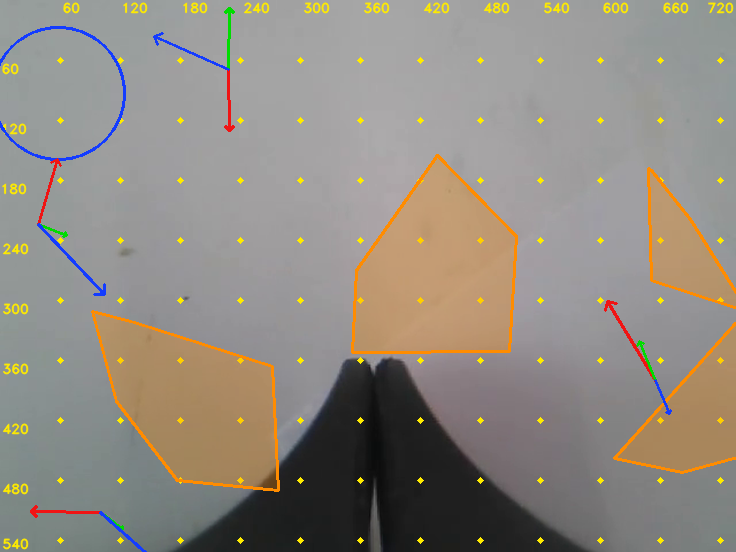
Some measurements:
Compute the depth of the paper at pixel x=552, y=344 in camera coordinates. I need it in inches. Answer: 7.1
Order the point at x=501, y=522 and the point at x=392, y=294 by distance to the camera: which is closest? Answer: point at x=501, y=522
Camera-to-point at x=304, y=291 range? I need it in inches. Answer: 5.6
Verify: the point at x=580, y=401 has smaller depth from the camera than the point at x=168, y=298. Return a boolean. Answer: false
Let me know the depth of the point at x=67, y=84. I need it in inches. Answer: 5.3
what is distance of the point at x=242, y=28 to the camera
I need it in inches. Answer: 6.4
